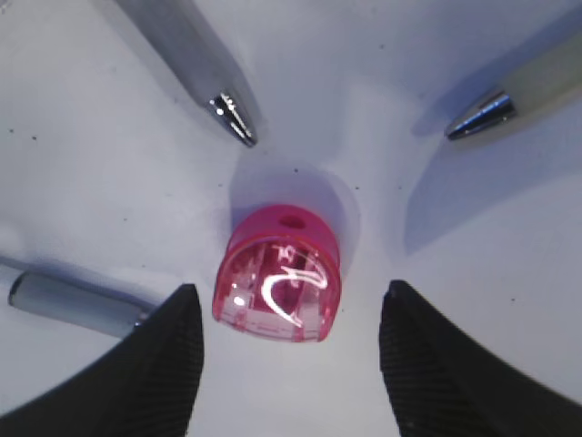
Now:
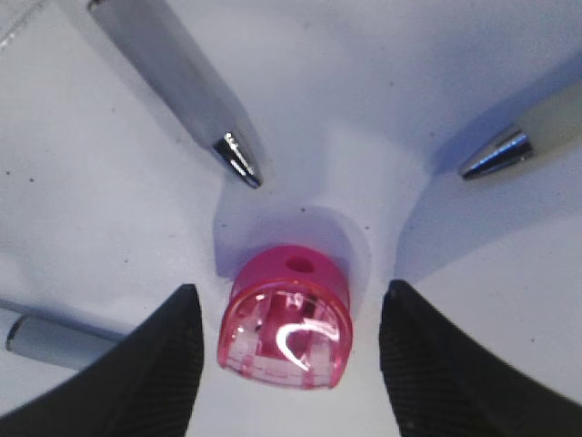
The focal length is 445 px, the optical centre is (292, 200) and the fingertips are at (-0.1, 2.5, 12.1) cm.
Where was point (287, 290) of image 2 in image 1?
[279, 244]
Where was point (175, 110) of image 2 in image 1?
[174, 69]
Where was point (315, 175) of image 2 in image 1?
[308, 135]
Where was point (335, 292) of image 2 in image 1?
[325, 248]
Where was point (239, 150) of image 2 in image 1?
[237, 111]
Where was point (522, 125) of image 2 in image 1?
[505, 86]
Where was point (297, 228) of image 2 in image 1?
[290, 186]
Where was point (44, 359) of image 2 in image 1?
[45, 313]
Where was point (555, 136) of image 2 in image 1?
[536, 96]
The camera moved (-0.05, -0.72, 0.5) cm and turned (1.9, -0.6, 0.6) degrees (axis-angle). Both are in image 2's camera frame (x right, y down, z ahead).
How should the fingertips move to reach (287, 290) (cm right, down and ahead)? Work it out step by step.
Same point in image 1: (279, 244)
Lens distortion: small
Without the rotation = (279, 244) rotated by (-1.9, 0.6, -0.6) degrees = (284, 259)
Disparity in y = 259 - 290 = -31 px
Pixels from centre = 259 - 200 = 59 px
Depth = (focal length × move down - pixels from centre × move ahead) / disparity = (445 × (-0.72) - 59 × 0.5) / (-31) = (-320.4 - 29.5) / (-31) = -349.9 / (-31) = 11.3 cm
Right of the camera = (x - centre x) × depth / focal length = (287 - 292) × 11.3 / 445 = -0.1 cm
Down from the camera = (y - centre y) × depth / focal length = (290 - 200) × 11.3 / 445 = 2.3 cm
From the fingertips = (right, down, depth) - fingertips = (-0.1, 2.3, 11.3) - (-0.1, 2.5, 12.1) = (0.0, -0.2, -0.8) cm
If I closed now, would that point be between the fingertips? yes
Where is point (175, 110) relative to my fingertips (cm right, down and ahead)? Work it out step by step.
Same point in image 1: (174, 69)
Lens distortion: small
Without the rotation = (174, 69) rotated by (-1.9, 0.6, -0.6) degrees = (179, 86)
Disparity in y = 86 - 110 = -24 px
Pixels from centre = 86 - 200 = -114 px
Depth = (focal length × move down - pixels from centre × move ahead) / disparity = (445 × (-0.72) - (-114) × 0.5) / (-24) = (-320.4 - (-57)) / (-24) = -263.4 / (-24) = 11.0 cm
Right of the camera = (x - centre x) × depth / focal length = (175 - 292) × 11.0 / 445 = -2.9 cm
Down from the camera = (y - centre y) × depth / focal length = (110 - 200) × 11.0 / 445 = -2.2 cm
From the fingertips = (right, down, depth) - fingertips = (-2.9, -2.2, 11.0) - (-0.1, 2.5, 12.1) = (-2.8, -4.7, -1.1) cm
If I closed now, would that point be between the fingertips? no
